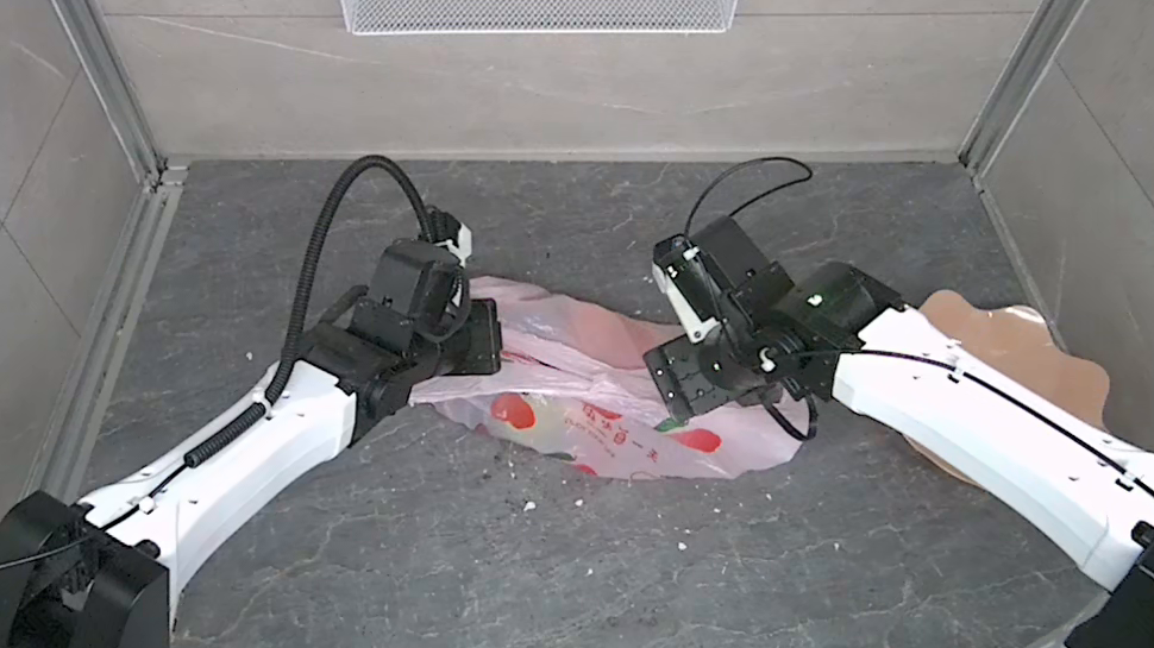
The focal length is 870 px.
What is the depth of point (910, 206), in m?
1.188
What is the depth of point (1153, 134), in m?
0.945
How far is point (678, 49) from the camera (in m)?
1.122
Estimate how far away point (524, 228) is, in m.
1.157
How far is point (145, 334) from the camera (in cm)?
105.4
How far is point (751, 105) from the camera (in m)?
1.200
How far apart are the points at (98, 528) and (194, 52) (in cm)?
81.0
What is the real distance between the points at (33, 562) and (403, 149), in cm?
85.5
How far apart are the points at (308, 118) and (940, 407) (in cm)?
93.0
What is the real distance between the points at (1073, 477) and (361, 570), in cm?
64.7
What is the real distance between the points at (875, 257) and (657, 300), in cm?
29.9
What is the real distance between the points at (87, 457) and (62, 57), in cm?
48.4
